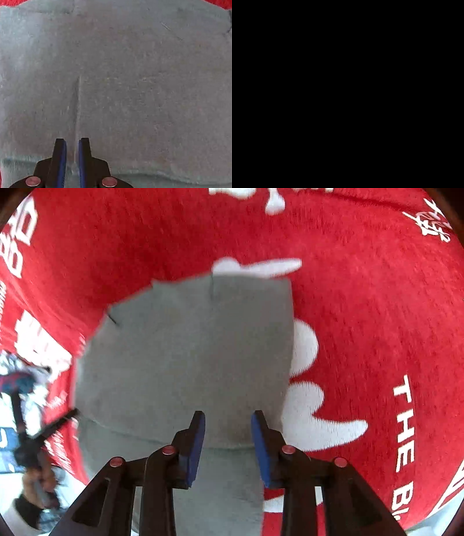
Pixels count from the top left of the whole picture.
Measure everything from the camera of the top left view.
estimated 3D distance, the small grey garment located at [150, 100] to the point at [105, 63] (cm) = 5
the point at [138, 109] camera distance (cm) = 16
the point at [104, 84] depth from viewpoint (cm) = 16
